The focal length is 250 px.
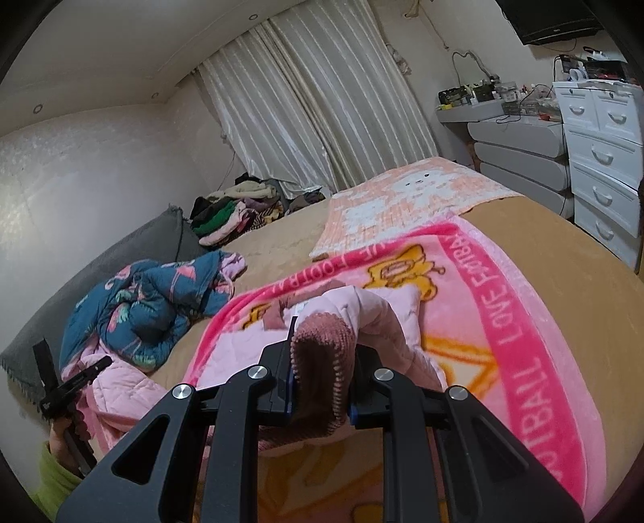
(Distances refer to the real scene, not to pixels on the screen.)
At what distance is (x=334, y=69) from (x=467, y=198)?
229.6 cm

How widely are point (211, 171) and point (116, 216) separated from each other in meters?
1.515

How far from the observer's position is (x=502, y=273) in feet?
1.318

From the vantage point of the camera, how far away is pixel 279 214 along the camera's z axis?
8.484 ft

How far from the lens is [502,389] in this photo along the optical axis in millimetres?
239

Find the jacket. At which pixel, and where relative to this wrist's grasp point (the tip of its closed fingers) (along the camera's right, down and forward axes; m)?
[237, 350], offset (-0.191, 0.162, 0.394)

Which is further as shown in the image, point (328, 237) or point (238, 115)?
point (238, 115)

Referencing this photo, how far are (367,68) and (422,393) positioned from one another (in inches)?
114.77

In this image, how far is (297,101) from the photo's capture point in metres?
2.233

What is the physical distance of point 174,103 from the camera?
2419 millimetres

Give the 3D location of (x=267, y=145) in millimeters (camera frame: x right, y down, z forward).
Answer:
(-610, -1381, 2586)

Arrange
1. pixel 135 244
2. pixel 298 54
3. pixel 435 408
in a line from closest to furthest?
pixel 435 408 < pixel 135 244 < pixel 298 54

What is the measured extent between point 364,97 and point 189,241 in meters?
2.318

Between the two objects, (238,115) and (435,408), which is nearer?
(435,408)

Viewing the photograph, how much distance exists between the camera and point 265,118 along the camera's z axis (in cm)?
240.7

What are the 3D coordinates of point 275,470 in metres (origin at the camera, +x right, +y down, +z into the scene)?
(-0.071, 0.327, 0.285)

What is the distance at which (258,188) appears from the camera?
2504 mm

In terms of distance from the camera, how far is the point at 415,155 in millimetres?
2424
